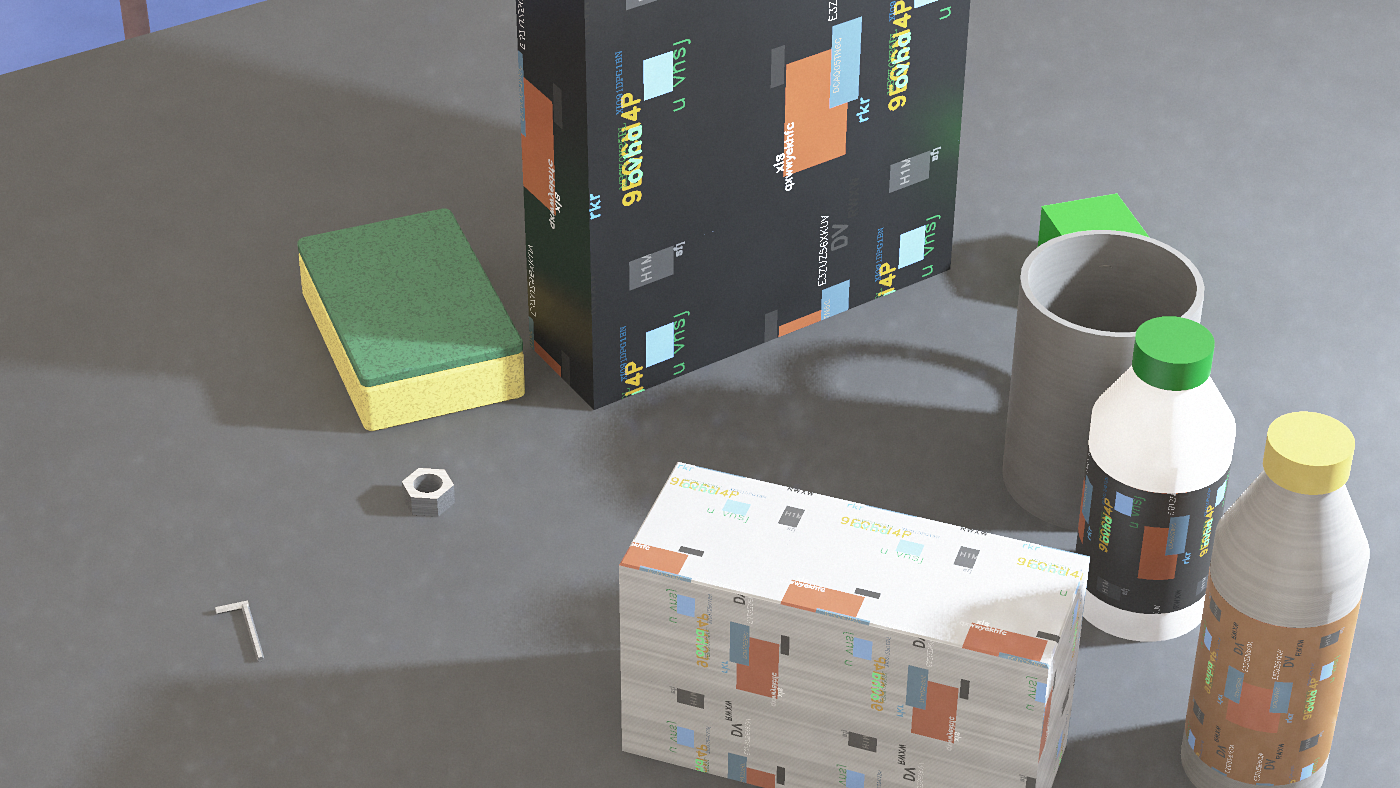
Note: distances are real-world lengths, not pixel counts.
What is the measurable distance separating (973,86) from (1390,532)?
0.382 meters

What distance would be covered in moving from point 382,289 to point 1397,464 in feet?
1.488

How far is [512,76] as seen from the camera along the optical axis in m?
1.450

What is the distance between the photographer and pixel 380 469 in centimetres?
119.7

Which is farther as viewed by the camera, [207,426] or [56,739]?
[207,426]

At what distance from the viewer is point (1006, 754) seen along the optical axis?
995 millimetres

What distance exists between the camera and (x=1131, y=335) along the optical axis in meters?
1.104

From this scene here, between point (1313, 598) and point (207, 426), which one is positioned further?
point (207, 426)

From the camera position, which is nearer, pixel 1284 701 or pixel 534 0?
pixel 1284 701

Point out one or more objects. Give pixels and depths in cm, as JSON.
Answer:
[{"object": "hex key", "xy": [248, 622], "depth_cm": 111.6}, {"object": "box", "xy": [842, 642], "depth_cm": 99.0}]

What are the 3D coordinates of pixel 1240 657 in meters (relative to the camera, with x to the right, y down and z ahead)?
(0.194, 0.095, 0.999)

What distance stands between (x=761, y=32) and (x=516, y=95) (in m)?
0.297

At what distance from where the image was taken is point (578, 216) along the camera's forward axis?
46.20 inches

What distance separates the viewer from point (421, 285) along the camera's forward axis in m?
1.250

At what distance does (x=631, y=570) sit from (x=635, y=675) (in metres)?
0.052

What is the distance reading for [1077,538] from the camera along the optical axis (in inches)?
44.05

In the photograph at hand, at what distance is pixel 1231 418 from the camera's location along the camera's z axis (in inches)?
42.34

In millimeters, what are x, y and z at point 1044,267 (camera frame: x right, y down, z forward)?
(144, -53, 1157)
